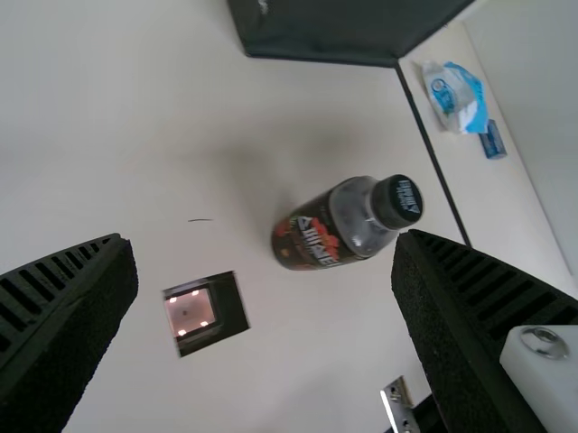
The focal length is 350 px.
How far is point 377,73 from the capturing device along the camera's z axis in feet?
1.817

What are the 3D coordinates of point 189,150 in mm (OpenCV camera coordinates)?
(-101, -62, 358)

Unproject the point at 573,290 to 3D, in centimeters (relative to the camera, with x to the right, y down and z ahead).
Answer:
(55.7, 15.5, 68.4)

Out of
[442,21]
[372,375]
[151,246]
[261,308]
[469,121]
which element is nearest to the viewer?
[151,246]

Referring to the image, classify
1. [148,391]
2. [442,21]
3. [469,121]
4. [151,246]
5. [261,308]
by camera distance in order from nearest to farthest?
[148,391], [151,246], [261,308], [442,21], [469,121]

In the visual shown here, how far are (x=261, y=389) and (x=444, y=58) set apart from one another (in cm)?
67.3

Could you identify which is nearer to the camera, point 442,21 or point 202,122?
point 202,122

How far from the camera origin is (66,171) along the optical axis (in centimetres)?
29.6

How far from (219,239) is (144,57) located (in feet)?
0.673

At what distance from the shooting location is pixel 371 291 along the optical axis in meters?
0.425

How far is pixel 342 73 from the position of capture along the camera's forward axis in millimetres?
512

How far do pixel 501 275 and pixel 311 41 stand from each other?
42.4 centimetres

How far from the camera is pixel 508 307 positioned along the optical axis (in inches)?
3.03

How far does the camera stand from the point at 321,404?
1.156ft

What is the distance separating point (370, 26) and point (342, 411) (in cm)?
46.3

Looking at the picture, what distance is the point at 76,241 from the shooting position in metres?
0.286

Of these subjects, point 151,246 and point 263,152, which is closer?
point 151,246

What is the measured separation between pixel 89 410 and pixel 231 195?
21.6 centimetres

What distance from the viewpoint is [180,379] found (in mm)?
295

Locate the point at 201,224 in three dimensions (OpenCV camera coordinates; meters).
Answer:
(-0.085, 0.013, 0.343)

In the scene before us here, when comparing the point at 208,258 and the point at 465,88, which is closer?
the point at 208,258

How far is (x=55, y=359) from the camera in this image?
0.073 m

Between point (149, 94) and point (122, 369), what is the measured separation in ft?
0.838
